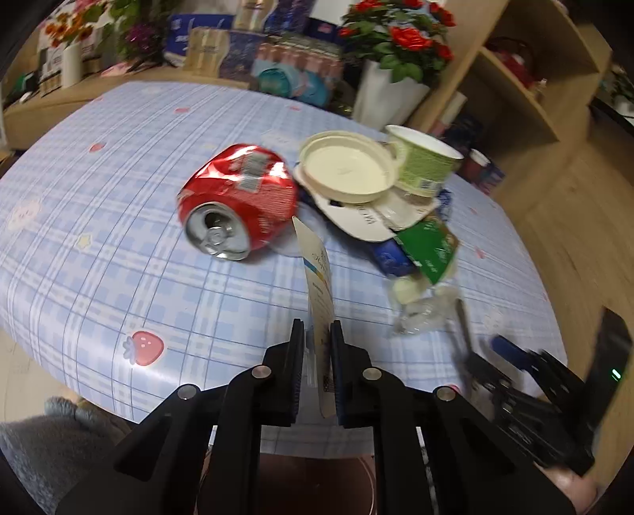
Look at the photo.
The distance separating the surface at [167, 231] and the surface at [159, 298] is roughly 64 mm.
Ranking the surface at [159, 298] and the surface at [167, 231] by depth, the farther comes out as the surface at [167, 231].
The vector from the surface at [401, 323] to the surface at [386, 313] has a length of 19 mm.
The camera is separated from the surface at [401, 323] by 197 mm.
